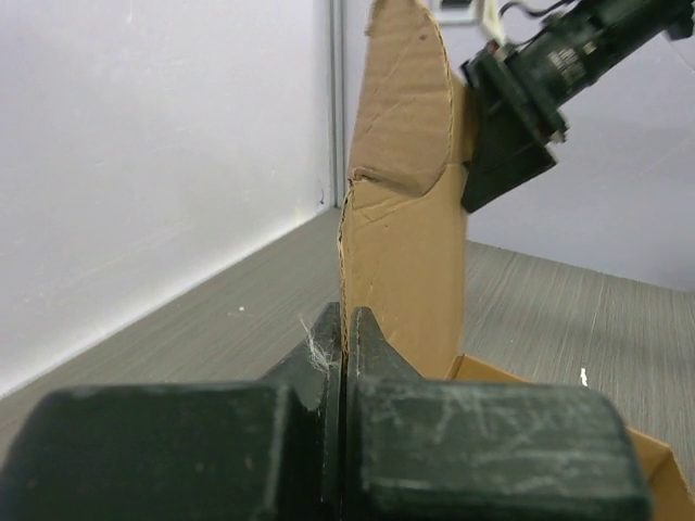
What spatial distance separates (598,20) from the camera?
0.975 feet

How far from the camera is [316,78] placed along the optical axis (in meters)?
0.839

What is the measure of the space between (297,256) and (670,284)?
2.086 feet

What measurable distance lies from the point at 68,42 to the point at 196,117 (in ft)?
0.610

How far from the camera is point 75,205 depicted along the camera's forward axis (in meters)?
0.518

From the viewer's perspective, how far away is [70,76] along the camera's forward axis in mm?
479

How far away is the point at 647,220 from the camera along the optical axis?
68.3 centimetres

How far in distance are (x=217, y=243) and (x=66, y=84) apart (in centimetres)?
32.0

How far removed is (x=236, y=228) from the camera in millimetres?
758

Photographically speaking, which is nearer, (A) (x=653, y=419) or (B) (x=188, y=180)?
(A) (x=653, y=419)

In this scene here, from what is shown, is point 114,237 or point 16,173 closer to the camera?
point 16,173

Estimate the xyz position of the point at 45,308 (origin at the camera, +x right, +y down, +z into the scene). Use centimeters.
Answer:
(-37.3, 5.7, 51.7)

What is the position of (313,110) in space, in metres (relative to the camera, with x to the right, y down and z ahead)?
(-0.070, -0.308, 0.858)

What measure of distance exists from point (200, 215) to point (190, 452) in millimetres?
698

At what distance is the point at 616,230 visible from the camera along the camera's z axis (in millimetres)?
714

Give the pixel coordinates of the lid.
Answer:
(402, 250)

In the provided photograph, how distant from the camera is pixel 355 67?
0.842 metres

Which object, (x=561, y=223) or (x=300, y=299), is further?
(x=561, y=223)
